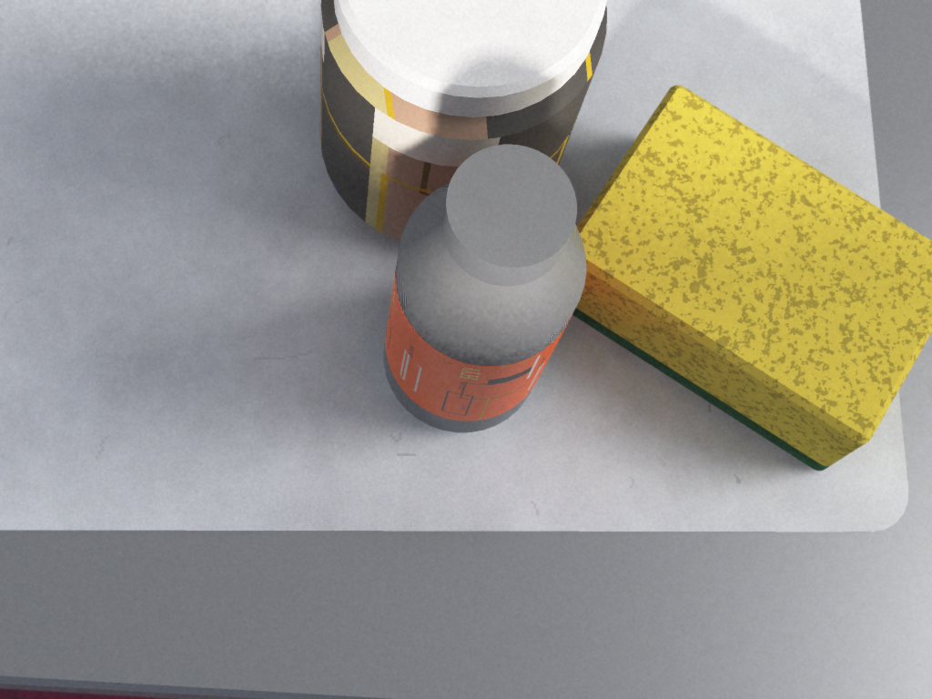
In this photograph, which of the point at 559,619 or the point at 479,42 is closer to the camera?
the point at 479,42

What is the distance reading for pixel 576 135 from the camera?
0.481 m

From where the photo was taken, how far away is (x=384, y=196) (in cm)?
43.1

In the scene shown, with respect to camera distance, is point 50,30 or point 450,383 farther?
point 50,30

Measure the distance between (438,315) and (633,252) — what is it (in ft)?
0.284

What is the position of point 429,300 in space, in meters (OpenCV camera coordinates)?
(-0.009, -0.012, 0.363)

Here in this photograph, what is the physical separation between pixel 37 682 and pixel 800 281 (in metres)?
0.244

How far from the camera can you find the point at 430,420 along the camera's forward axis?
1.453 ft

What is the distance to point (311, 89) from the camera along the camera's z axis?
0.477m

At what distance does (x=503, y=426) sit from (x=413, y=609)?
61 millimetres

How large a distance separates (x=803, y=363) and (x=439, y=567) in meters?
0.120

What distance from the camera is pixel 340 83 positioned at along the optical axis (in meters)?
0.391

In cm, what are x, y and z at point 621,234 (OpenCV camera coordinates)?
(4.5, -3.3, 42.9)

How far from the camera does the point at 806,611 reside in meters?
0.445

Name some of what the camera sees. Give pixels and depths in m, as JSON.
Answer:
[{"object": "bottle", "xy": [483, 288], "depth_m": 0.351}]

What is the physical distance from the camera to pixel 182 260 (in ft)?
1.498

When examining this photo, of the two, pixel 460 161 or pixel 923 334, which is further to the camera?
pixel 923 334

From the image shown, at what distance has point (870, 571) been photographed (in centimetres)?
45.0
